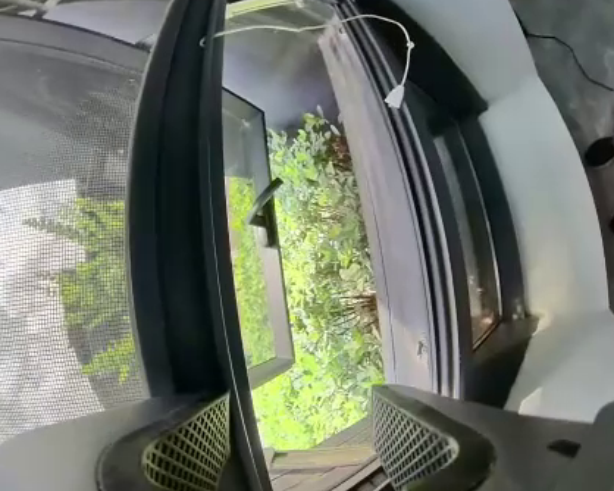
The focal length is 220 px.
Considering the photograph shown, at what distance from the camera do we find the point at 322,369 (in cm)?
54.6

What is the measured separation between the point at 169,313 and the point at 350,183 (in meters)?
0.50

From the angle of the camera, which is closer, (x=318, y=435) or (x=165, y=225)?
(x=165, y=225)

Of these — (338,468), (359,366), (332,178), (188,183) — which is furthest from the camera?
(332,178)

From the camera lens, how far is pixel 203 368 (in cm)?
7.2

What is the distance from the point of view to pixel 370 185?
324mm

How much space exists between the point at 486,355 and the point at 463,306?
0.30m

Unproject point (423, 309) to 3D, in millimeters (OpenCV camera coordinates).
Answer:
(129, 67, 222)

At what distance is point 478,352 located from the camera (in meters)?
0.39

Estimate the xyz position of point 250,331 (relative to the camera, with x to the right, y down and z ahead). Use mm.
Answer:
(-126, 189, 459)

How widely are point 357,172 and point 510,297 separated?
26.75 inches

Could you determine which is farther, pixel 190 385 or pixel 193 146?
pixel 193 146

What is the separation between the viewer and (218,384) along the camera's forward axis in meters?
0.07

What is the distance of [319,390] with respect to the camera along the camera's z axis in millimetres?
539

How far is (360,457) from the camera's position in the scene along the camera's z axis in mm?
144

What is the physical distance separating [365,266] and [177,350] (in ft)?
1.43

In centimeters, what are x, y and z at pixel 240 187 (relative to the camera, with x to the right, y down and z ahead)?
(-16.1, -14.4, 53.1)

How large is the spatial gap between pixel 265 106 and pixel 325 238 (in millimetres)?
403

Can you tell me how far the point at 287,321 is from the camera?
46.6cm

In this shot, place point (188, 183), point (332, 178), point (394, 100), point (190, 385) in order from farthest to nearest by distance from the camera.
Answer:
point (332, 178) → point (394, 100) → point (188, 183) → point (190, 385)

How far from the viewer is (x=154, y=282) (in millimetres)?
77

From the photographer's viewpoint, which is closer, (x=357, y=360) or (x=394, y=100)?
(x=394, y=100)

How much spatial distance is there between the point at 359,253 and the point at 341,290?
0.10 m
